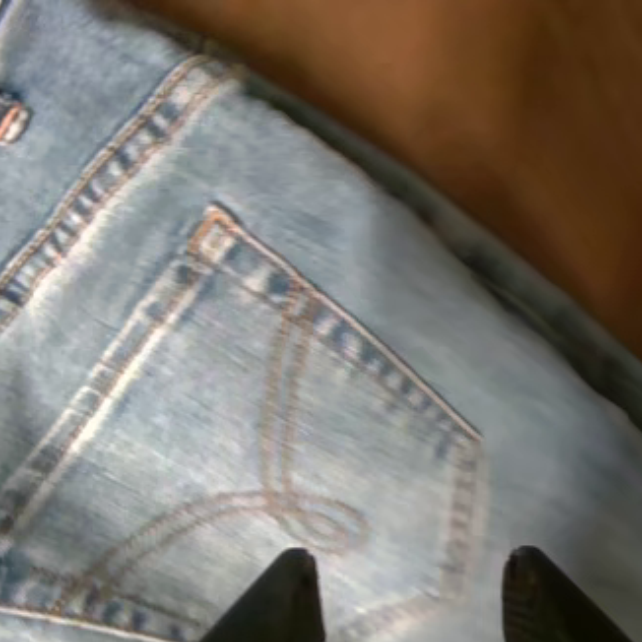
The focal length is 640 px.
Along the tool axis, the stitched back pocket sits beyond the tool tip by 98 mm.
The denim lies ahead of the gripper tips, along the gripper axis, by 99 mm.
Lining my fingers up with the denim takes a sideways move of 72 mm to the left.
